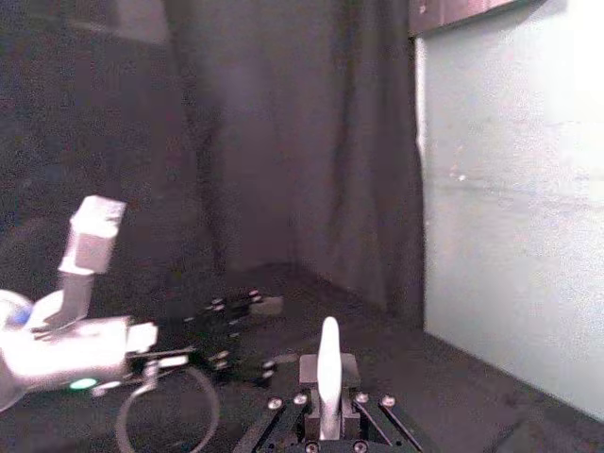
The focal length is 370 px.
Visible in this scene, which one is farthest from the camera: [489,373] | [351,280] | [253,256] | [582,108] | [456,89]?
[351,280]

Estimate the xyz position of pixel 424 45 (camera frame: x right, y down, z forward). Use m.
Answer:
(0.264, -0.390, 0.793)

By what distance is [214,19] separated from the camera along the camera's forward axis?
27.55 inches

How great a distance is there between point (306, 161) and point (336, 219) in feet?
0.511

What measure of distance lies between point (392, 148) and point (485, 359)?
517mm

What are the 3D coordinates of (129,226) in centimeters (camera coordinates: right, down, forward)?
(-33.5, -0.3, 72.2)

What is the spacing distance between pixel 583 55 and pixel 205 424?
0.741 meters

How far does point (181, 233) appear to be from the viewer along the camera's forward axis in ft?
2.525

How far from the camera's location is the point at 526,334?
2.403ft

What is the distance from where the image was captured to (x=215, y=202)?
793mm

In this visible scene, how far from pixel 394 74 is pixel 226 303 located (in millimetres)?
638

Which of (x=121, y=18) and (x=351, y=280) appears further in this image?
(x=351, y=280)

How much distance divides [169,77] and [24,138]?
0.266 metres

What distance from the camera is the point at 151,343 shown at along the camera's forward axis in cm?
34.1

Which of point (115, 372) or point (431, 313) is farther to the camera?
point (431, 313)

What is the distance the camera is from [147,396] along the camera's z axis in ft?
1.506

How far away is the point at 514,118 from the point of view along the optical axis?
2.198 ft

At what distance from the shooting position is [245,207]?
82.6 cm

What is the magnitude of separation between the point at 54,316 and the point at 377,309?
47.3 centimetres

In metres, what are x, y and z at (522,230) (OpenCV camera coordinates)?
(0.419, 0.006, 0.699)

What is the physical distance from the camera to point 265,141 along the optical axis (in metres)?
0.797

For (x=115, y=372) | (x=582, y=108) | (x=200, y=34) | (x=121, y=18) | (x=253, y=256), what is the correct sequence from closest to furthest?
1. (x=115, y=372)
2. (x=582, y=108)
3. (x=121, y=18)
4. (x=200, y=34)
5. (x=253, y=256)

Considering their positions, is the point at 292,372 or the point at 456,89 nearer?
the point at 292,372
